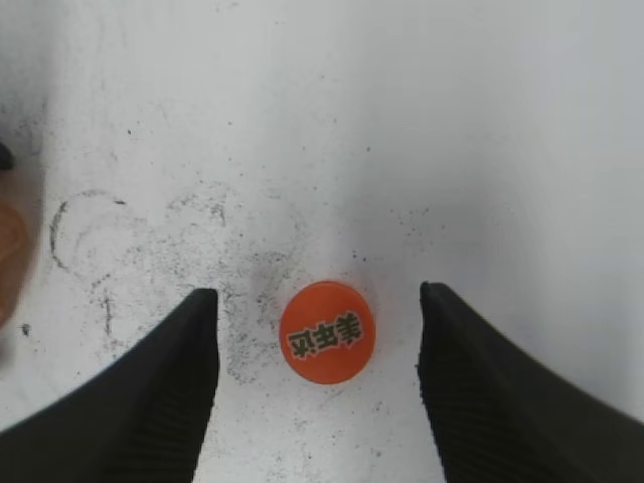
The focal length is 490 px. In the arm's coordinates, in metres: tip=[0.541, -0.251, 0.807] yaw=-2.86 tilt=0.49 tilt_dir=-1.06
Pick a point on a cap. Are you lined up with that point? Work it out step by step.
Cap: at (328, 332)
Going straight down, the gripper lands at: (327, 314)
Error right in the image: about 0.000 m
Error up in the image: about -0.005 m
Image right, in the arm's axes = (cos(yaw), sin(yaw)) = (cos(-2.86), sin(-2.86)) = (-0.961, -0.278)
Image up, in the arm's axes = (-sin(yaw), cos(yaw)) = (0.278, -0.961)
Move = error right * image right + error up * image up = 0.000 * (-0.961, -0.278) + (-0.005) * (0.278, -0.961) = (-0.001, 0.005) m
New position = tip + move = (0.541, -0.251) + (-0.001, 0.005) = (0.540, -0.246) m
Length of the move = sqrt((-0.001)^2 + 0.005^2) = 0.005 m
Lined up (within 0.02 m)? 0.005 < 0.02, so yes
